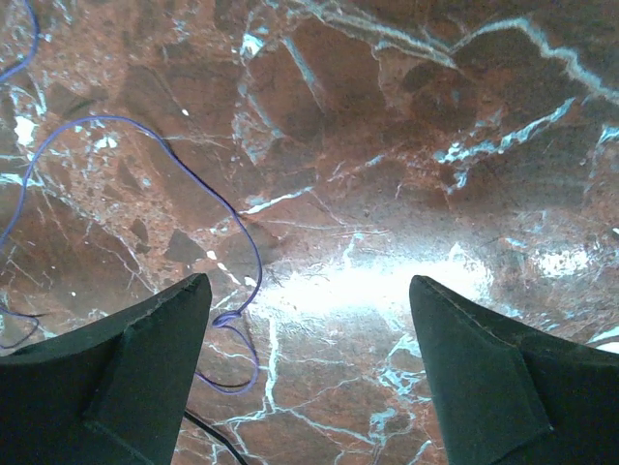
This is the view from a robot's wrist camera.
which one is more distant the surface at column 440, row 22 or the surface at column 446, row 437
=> That's the surface at column 440, row 22.
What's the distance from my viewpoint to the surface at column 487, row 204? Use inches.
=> Around 6.7 inches.
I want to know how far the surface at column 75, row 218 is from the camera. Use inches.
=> Looks like 10.1 inches.
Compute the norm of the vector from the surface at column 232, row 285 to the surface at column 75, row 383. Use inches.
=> Somewhere around 6.6 inches.
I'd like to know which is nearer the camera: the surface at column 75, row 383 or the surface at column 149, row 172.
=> The surface at column 75, row 383, I think.
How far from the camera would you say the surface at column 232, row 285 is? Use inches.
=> Close to 9.2 inches.
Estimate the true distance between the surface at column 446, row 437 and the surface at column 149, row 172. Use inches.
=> Roughly 7.9 inches in a straight line.
